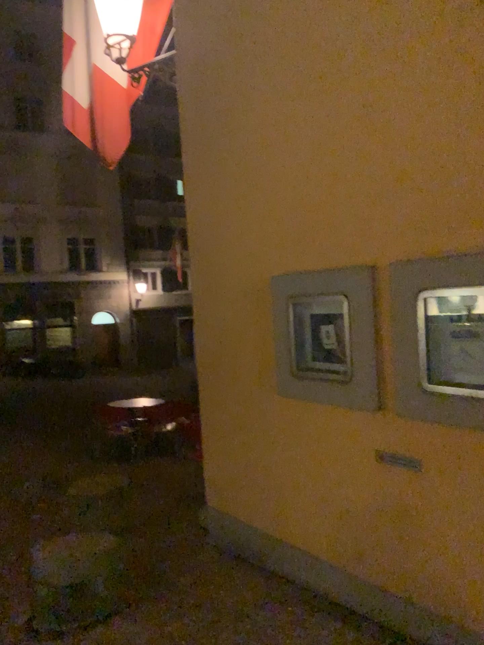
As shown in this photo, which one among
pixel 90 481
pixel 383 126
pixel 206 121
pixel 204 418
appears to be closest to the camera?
pixel 383 126

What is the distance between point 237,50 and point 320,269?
1.52 metres

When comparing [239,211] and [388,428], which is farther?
[239,211]

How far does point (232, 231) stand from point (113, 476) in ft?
8.11

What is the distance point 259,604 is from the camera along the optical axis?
2.93 meters

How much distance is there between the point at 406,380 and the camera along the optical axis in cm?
242

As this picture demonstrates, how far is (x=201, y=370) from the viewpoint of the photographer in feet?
12.6

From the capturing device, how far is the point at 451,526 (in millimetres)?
2334

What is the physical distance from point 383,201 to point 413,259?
32cm

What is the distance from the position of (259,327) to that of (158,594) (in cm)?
168

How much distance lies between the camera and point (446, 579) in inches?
93.5

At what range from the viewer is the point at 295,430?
10.2 ft

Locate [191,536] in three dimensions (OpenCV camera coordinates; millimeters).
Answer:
(-370, 1660, 4031)

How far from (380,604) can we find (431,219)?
189cm

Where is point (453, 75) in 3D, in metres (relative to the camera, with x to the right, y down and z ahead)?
(0.87, -0.98, 2.19)

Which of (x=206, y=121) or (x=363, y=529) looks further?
(x=206, y=121)

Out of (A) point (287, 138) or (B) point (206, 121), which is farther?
(B) point (206, 121)

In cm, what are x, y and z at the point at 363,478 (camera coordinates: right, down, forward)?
(62, 83, 272)

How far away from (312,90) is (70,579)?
2.94m

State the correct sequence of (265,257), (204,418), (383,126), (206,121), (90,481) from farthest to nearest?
(90,481) > (204,418) > (206,121) > (265,257) > (383,126)

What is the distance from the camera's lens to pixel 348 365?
8.77 ft

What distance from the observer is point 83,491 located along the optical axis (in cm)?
441

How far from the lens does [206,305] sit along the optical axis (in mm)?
3719
